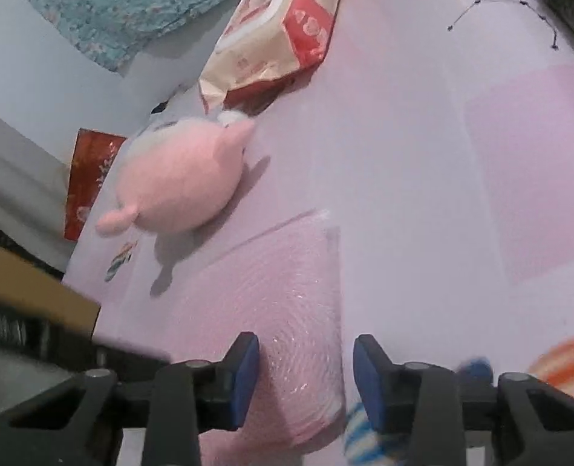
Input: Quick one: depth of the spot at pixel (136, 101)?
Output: About 1.668 meters from the camera.
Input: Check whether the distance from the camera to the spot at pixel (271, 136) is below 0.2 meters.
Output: No
